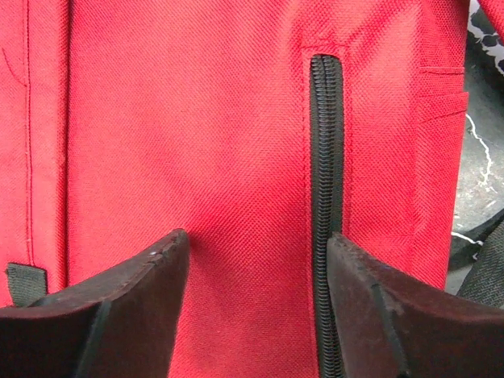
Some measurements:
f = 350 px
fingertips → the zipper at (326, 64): 0.074 meters
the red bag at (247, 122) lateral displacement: 0.003 meters to the left
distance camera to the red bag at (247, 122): 0.138 meters
